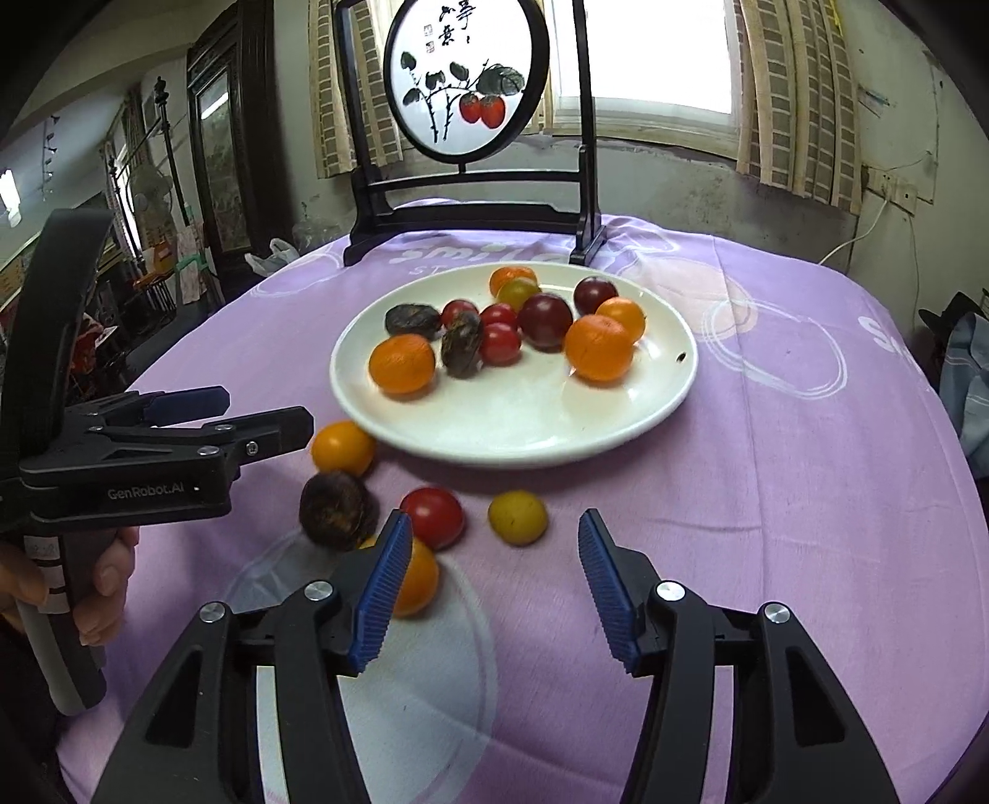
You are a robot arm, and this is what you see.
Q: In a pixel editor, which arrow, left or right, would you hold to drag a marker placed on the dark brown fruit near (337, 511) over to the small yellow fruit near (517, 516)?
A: right
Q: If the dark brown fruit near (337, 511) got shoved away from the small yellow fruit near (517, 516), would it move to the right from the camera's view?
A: no
